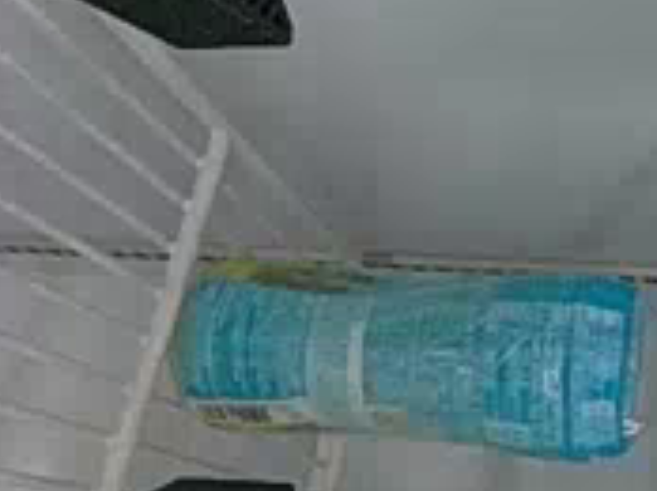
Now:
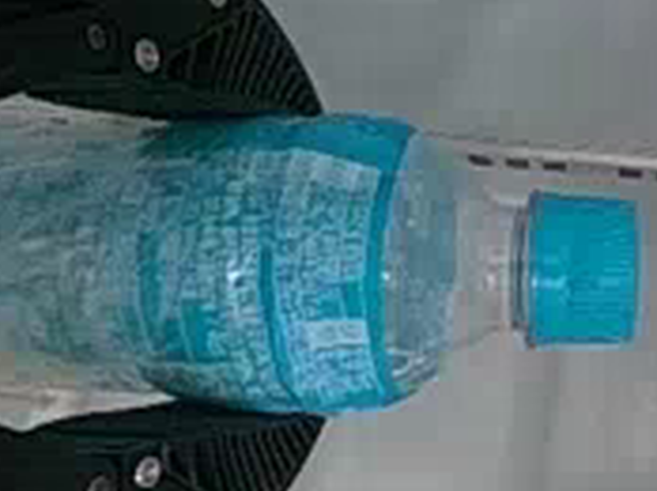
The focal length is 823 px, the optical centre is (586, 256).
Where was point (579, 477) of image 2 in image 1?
out of view
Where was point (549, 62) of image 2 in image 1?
out of view
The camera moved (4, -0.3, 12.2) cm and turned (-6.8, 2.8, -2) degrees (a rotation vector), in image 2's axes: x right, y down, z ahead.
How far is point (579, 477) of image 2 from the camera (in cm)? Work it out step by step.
Match in image 1: out of view, so can't triangulate
Depth ≈ 30.8 cm
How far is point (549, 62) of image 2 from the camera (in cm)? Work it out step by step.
Match in image 1: out of view, so can't triangulate
Depth ≈ 24.1 cm
